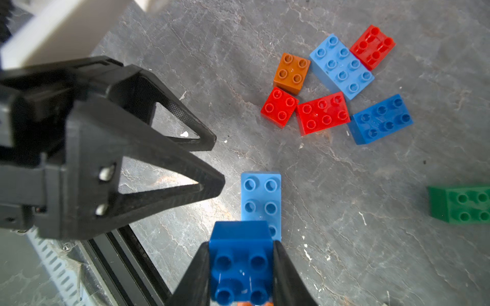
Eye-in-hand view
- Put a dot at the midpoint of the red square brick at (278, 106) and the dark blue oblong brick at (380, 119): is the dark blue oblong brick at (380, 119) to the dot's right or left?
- right
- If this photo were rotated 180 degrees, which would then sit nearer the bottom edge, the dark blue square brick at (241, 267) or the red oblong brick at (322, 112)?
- the red oblong brick
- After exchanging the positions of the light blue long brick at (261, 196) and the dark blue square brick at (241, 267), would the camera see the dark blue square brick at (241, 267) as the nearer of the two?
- no
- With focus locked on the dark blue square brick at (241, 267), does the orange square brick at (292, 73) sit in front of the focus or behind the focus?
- behind the focus
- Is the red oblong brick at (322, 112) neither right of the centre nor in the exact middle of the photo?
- no
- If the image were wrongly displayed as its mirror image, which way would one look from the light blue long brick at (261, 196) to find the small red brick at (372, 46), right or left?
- left
